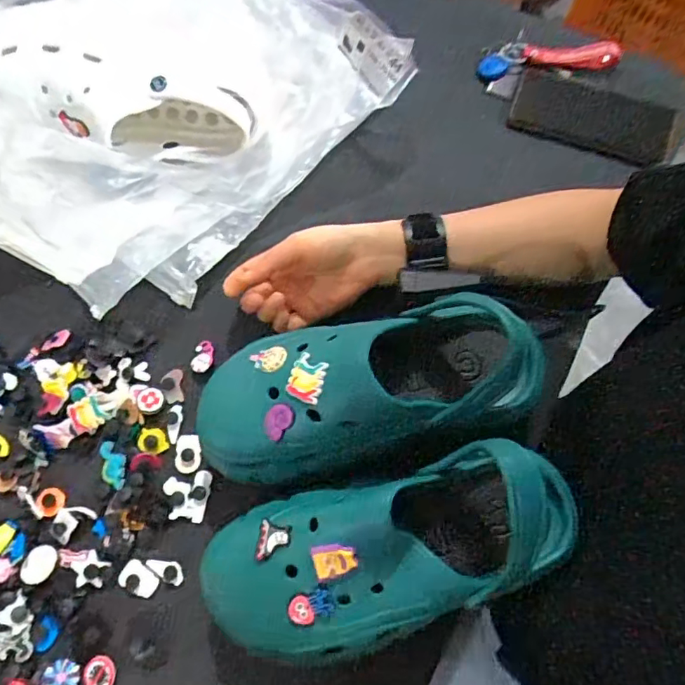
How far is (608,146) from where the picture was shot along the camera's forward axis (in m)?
0.57

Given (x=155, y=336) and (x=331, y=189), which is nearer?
(x=155, y=336)

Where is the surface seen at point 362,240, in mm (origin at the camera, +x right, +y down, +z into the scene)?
(17, -88, 454)

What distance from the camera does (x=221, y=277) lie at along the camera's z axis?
1.631ft

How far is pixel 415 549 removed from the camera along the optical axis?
340 millimetres

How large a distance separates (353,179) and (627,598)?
0.49 m

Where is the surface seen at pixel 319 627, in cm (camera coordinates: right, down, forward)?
(-1.5, 18.5, 34.3)

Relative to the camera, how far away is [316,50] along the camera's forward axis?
0.55 m

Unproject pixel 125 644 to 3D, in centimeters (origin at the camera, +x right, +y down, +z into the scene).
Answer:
(-16.5, 23.0, 40.3)

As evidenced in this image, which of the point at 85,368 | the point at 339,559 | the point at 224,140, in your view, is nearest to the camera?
the point at 339,559

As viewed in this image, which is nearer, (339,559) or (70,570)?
(339,559)

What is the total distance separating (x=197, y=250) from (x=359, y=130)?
194mm

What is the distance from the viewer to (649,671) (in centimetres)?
49.0

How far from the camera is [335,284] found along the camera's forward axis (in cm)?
46.4

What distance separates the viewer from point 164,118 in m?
0.52

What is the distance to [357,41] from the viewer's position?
495mm

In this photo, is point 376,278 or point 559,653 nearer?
point 376,278

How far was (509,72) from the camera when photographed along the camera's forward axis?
0.57 metres

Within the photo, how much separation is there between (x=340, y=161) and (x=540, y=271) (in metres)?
0.22

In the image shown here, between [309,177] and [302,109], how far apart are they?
0.269 ft

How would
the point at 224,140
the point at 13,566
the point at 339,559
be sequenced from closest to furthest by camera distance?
the point at 339,559
the point at 13,566
the point at 224,140

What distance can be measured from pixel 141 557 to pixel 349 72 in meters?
0.47

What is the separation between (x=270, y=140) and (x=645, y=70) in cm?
39.7
